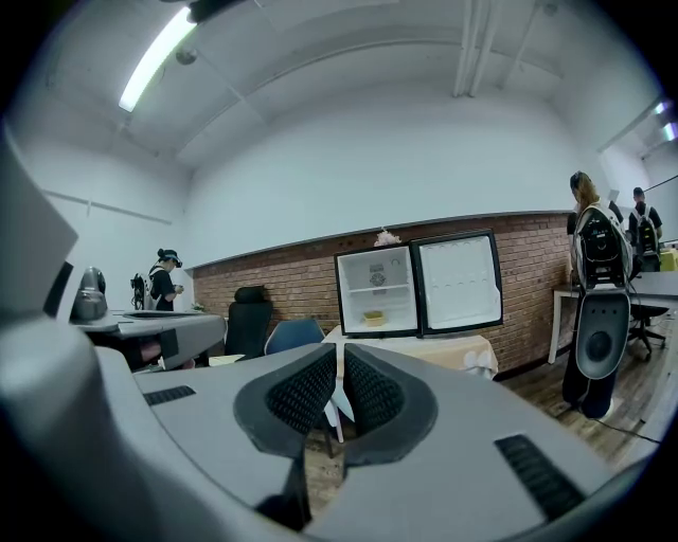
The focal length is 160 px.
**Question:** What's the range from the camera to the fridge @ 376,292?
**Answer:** ~41.0 in

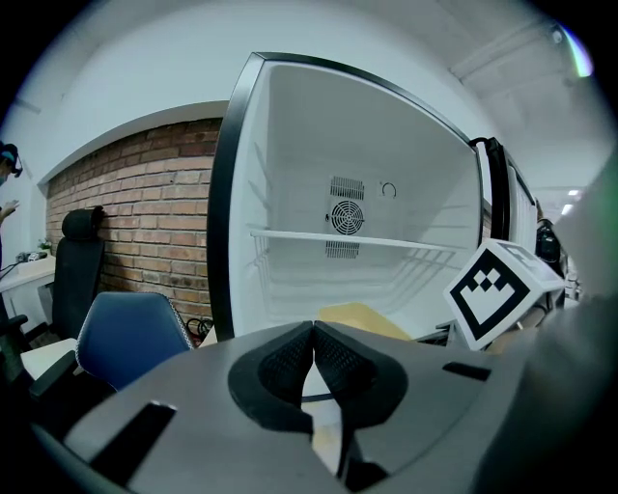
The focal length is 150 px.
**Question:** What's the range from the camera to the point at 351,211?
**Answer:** ~13.6 in

